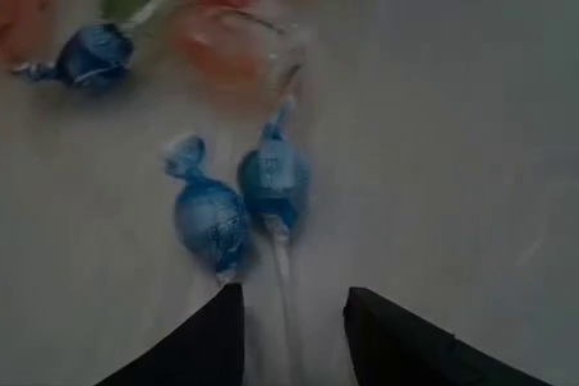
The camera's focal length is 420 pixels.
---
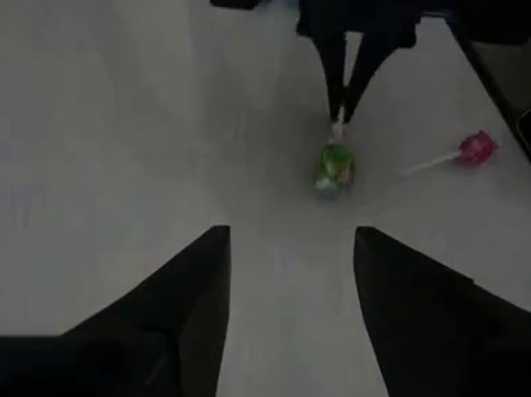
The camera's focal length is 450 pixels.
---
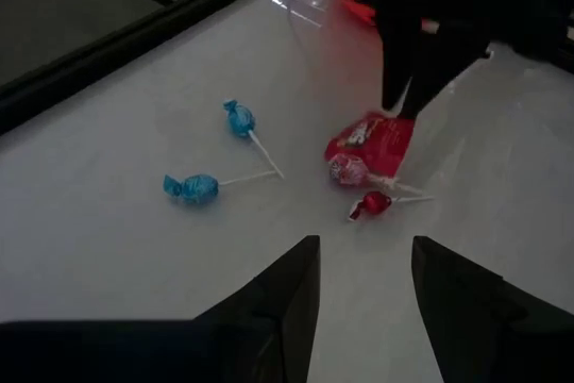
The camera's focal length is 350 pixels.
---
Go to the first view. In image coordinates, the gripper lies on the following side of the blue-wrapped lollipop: right.
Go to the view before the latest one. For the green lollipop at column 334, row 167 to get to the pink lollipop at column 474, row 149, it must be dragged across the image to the right.
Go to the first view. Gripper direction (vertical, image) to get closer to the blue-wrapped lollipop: up.
